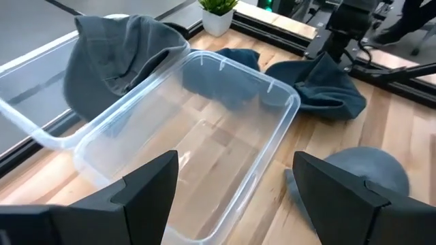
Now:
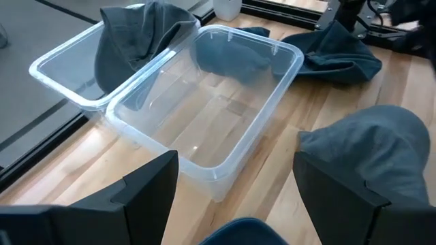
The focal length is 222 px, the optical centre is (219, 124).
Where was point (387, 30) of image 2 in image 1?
[373, 67]
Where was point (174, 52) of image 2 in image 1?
[161, 79]
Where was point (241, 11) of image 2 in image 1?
[230, 27]
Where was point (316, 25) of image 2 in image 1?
[305, 52]
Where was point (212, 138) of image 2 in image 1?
[195, 171]
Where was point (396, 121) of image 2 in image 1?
[380, 167]
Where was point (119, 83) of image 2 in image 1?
[92, 102]
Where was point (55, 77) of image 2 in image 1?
[11, 94]
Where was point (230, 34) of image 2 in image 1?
[222, 63]
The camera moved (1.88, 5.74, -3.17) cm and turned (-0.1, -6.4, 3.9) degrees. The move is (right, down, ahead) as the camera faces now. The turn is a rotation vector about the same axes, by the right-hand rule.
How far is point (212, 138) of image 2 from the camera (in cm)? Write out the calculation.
Match in image 1: (195, 171)
Lens distortion: small
Corrected for the turn = (195, 171) rotated by (0.1, 6.4, -3.9) degrees = (223, 171)
Shift in y = 171 − 138 = 33 px
Pixels from centre = 171 − 124 = 47 px
Depth = (focal length × move down − pixels from centre × move ahead) / shift = (222 × 5.74 − 47 × (-3.17)) / 33 = (1274.28 − (-148.99)) / 33 = 1423.27 / 33 = 43.1 cm
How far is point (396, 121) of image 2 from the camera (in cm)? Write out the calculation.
Match in image 1: (380, 167)
Lens distortion: small
Corrected for the turn = (380, 167) rotated by (0.1, 6.4, -3.9) degrees = (424, 158)
Shift in y = 158 − 121 = 37 px
Pixels from centre = 158 − 124 = 34 px
Depth = (focal length × move down − pixels from centre × move ahead) / shift = (222 × 5.74 − 34 × (-3.17)) / 37 = (1274.28 − (-107.78)) / 37 = 1382.06 / 37 = 37.4 cm
